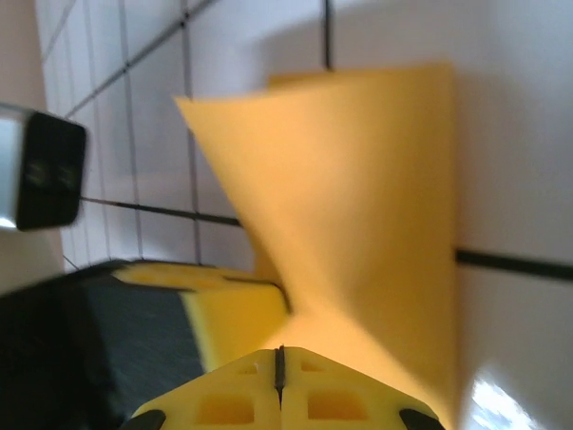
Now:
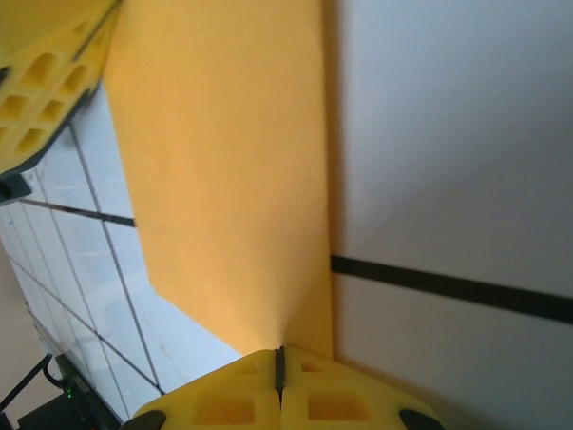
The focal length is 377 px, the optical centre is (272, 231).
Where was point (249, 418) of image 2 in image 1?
on the gripper
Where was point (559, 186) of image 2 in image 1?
out of view
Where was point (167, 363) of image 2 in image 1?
out of view
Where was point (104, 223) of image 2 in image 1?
hidden
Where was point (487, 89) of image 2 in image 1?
out of view
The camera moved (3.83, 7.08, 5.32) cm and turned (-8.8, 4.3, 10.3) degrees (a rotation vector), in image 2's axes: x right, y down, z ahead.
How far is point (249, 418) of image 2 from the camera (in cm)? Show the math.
In image 1: it moves with the camera, so can't triangulate
Estimated depth ≈ 7.2 cm
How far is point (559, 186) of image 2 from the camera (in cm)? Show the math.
In image 1: out of view, so can't triangulate
Estimated depth ≈ 4.5 cm
